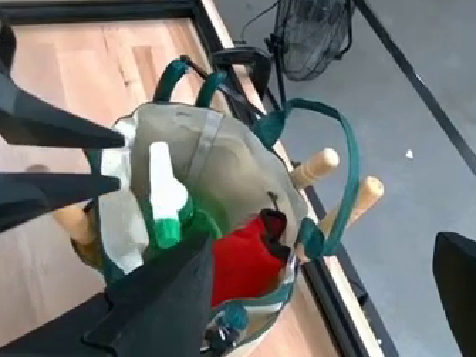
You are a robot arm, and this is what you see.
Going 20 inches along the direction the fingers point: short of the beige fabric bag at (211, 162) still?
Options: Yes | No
No
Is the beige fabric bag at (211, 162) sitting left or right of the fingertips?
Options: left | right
left
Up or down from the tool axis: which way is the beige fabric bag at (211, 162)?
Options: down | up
down
